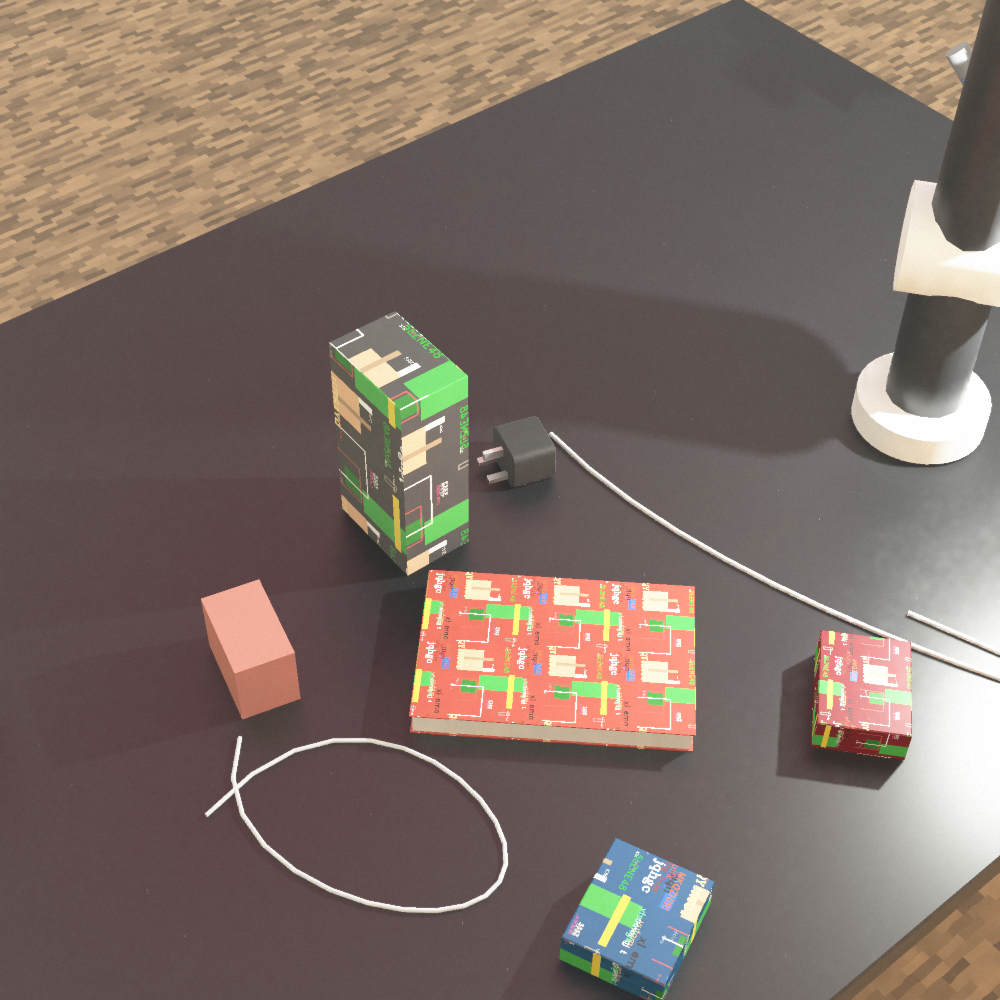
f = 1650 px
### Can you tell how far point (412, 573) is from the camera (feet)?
4.3

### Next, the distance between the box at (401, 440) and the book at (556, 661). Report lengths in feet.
0.7

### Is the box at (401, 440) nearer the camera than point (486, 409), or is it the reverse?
box at (401, 440)

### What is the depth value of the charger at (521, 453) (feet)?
4.4

